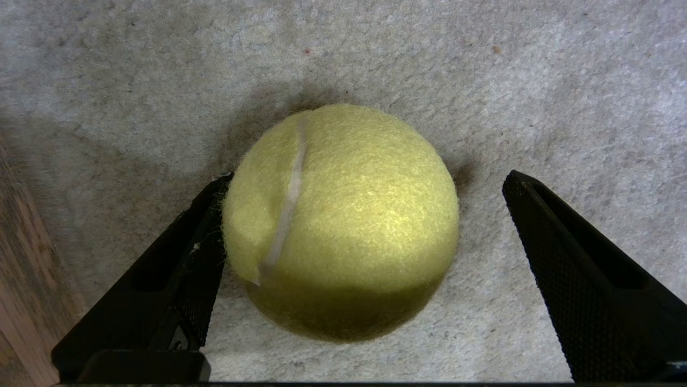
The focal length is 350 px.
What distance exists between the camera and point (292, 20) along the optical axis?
125mm

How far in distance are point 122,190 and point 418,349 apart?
0.569 feet

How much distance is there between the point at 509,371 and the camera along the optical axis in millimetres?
236

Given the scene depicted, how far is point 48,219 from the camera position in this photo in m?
0.130

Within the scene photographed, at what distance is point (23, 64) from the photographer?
11.0cm

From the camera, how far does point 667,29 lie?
6.65 inches

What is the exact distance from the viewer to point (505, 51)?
0.151 metres

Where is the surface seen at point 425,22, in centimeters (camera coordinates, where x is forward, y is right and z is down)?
(13.8, 3.2, -6.8)

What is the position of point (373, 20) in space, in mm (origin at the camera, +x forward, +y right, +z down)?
(133, 11, -66)

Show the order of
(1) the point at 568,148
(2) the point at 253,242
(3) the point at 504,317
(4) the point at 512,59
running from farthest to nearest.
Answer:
(3) the point at 504,317 → (1) the point at 568,148 → (4) the point at 512,59 → (2) the point at 253,242

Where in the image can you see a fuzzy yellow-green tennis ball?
[341,220]

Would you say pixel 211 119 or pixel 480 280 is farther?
pixel 480 280

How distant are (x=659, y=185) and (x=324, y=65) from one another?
215 millimetres

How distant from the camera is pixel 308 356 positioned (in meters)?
0.185

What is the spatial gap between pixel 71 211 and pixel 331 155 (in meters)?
0.106

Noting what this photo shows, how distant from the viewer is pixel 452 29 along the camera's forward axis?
0.141 m

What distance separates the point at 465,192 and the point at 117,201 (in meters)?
0.151

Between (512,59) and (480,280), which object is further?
(480,280)
